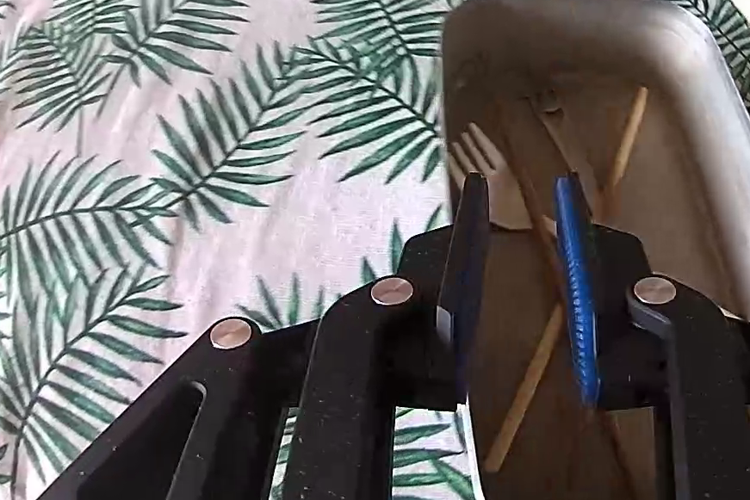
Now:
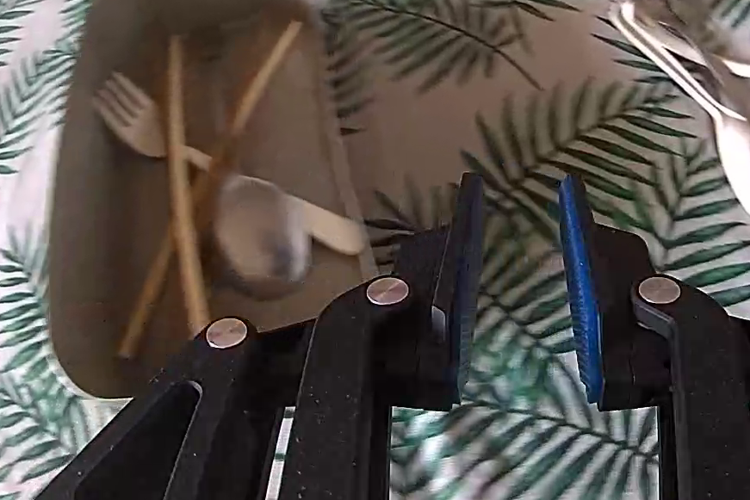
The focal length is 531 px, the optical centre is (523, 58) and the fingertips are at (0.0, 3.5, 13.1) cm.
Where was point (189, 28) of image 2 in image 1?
[523, 72]
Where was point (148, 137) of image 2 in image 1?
[503, 203]
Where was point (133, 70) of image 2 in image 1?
[477, 118]
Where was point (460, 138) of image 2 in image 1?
out of view
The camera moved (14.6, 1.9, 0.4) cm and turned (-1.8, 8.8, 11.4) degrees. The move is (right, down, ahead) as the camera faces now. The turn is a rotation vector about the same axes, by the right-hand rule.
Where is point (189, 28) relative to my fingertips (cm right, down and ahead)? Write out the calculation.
In image 1: (523, 72)
Lens distortion: too large to triangulate
Depth ≈ 25.1 cm
Right of the camera ≈ -18.5 cm
Down from the camera ≈ -1.6 cm
Offset = (right, down, depth) - fingertips = (-18.5, -1.6, 25.1) - (0.0, 3.5, 13.1) = (-18.5, -5.1, 12.0) cm
Between the fingers? no
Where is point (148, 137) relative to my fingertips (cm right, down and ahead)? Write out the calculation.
In image 1: (503, 203)
Lens distortion: too large to triangulate
Depth ≈ 20.1 cm
Right of the camera ≈ -17.6 cm
Down from the camera ≈ 3.7 cm
Offset = (right, down, depth) - fingertips = (-17.6, 3.7, 20.1) - (0.0, 3.5, 13.1) = (-17.6, 0.2, 7.0) cm
Between the fingers? no
